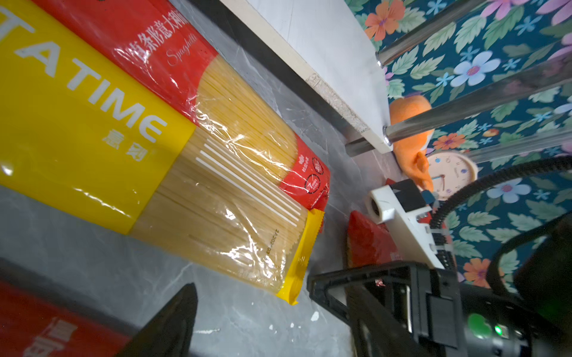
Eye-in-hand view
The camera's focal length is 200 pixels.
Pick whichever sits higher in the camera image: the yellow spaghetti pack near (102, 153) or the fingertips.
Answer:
the yellow spaghetti pack near (102, 153)
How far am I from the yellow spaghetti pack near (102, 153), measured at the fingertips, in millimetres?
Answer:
about 121 mm
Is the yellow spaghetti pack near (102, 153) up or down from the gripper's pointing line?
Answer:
up
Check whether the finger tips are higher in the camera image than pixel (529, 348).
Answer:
yes
